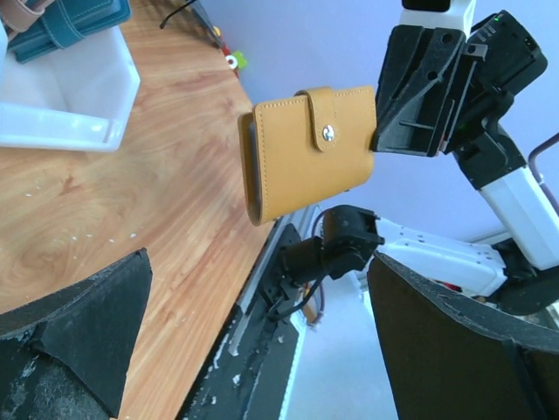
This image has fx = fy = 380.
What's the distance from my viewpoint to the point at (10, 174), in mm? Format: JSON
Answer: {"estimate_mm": 262}
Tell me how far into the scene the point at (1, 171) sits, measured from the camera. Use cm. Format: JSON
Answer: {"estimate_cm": 25.6}
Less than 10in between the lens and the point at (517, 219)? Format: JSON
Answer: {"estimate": false}
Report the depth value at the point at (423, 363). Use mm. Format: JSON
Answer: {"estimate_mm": 100}
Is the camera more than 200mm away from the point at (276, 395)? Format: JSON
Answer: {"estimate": true}
